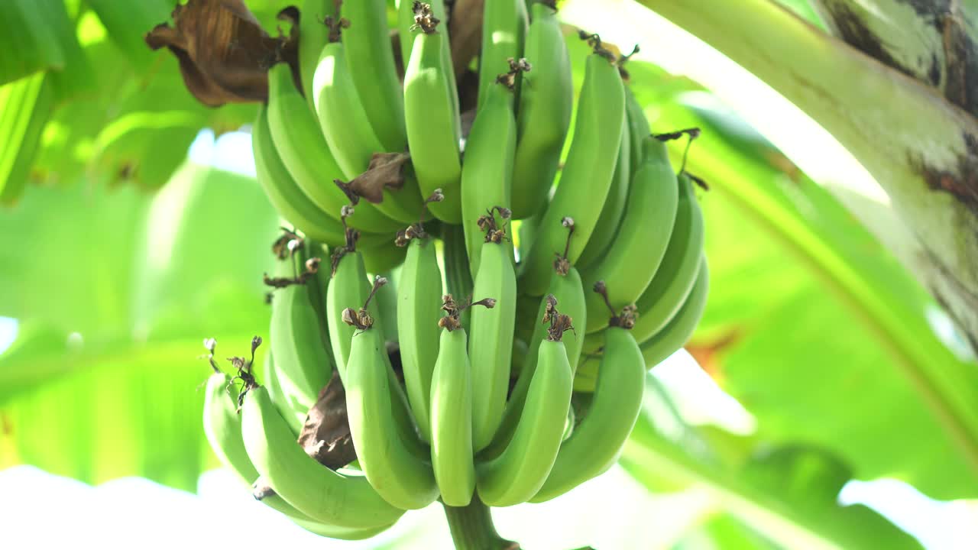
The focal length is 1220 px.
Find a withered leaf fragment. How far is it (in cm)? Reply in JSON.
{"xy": [328, 428], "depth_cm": 77.2}
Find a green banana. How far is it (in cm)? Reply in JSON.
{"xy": [580, 171], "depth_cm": 80.0}
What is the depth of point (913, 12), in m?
0.83
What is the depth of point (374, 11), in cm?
86.1
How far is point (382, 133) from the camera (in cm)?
83.8
